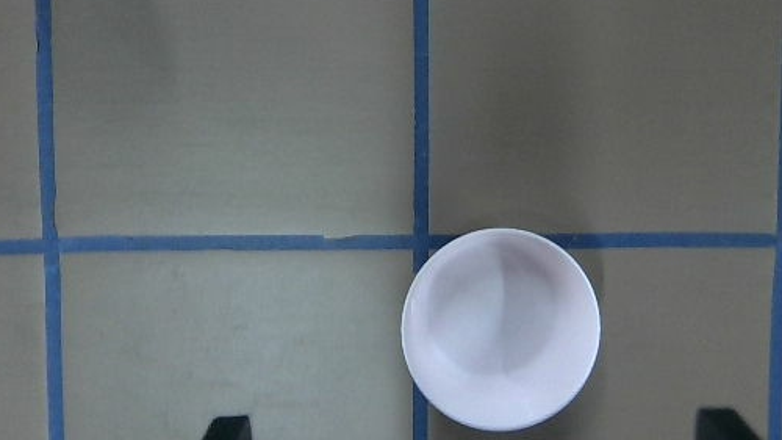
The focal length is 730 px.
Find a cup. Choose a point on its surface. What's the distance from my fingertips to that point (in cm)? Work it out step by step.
Where the fingertips would meet: pixel (468, 427), depth ≈ 16.0 cm
Cup: pixel (499, 320), depth ≈ 47.3 cm
Ahead = object depth − fingertip depth = 47.3 − 16.0 = 31.3 cm
Right of the fingertips ≈ 4.4 cm
Down from the fingertips ≈ 4.2 cm
Distance = √(ahead² + right² + down²) = √(31.3² + 4.4² + 4.2²) = 31.9 cm
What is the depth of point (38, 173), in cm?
46.3
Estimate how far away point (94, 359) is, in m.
0.471
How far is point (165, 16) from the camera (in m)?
0.459
